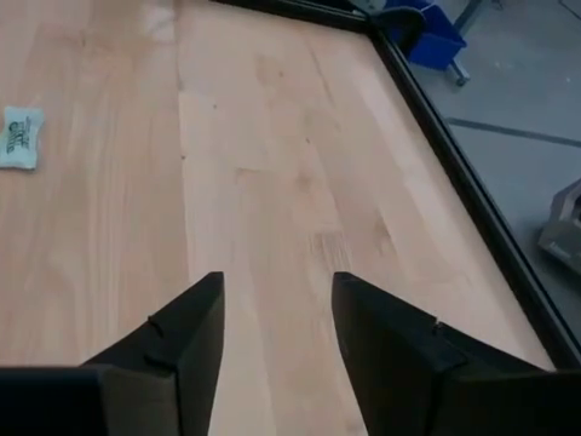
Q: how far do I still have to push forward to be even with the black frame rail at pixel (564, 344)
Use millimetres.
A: Approx. 169 millimetres.
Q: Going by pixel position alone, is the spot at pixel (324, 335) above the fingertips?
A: No.
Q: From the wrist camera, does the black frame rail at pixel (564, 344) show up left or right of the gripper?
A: Pretty sure it's right.
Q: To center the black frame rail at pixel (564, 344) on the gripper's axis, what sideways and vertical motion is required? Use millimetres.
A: Shift 258 millimetres right and 154 millimetres down.
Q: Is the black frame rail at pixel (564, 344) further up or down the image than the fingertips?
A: In the image, the black frame rail at pixel (564, 344) appears further down.
